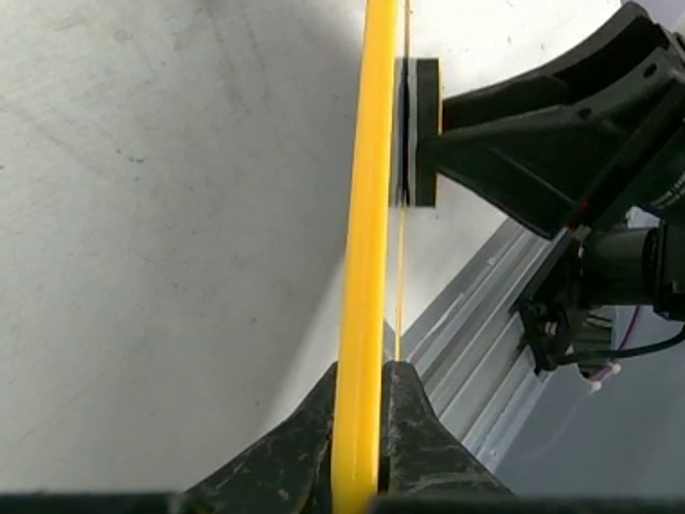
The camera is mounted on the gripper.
Pixel (x=275, y=486) lies at roughly 3.2 inches from the camera.
Pixel (x=182, y=67) and pixel (x=482, y=390) sit about 11.2 inches from each other.
The segment joining pixel (x=132, y=180) and pixel (x=660, y=0) has a length of 24.2 inches.
The segment joining pixel (x=376, y=128) and pixel (x=124, y=225) has a length of 7.3 inches.
Between pixel (x=482, y=390) and pixel (x=182, y=67), the one closer to the camera is pixel (x=182, y=67).
The distance between the camera and pixel (x=132, y=180) comes out to 11.2 inches.
The camera is separated from pixel (x=124, y=225) by 11.0 inches.
From the viewpoint of this photo, pixel (x=660, y=0) is 27.3 inches away.
